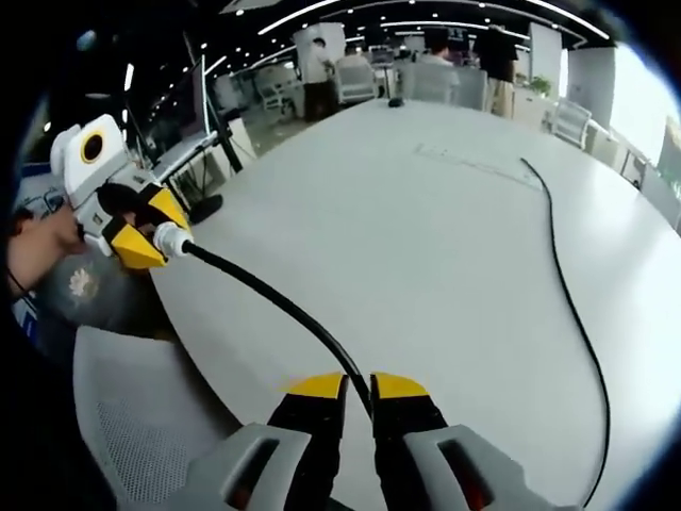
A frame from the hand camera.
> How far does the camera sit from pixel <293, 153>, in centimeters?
~56.3 cm
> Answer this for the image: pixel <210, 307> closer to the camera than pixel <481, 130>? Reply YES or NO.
YES
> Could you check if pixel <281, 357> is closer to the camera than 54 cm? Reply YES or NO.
YES
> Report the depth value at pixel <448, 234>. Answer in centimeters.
~28.7 cm
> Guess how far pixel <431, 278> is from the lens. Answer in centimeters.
~25.0 cm
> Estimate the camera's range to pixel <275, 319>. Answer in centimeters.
~25.2 cm
